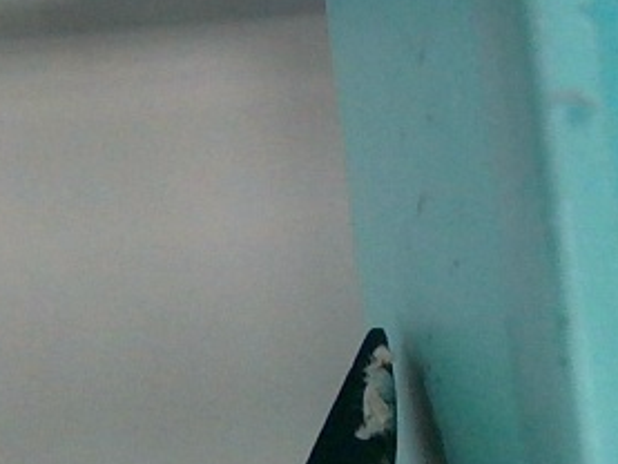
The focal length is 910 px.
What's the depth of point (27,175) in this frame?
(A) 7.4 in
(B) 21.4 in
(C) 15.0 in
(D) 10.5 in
C
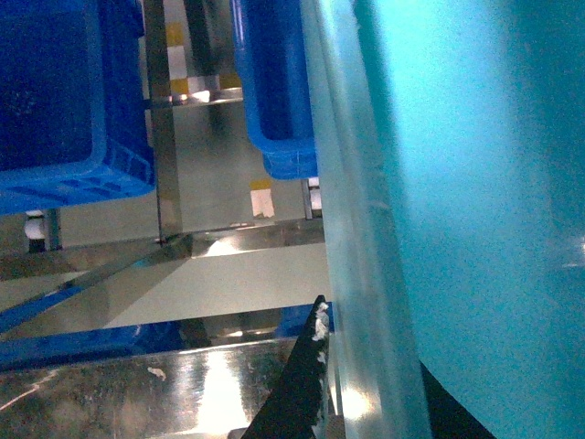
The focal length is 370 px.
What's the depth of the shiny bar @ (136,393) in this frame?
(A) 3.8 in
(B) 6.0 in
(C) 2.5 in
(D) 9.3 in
B
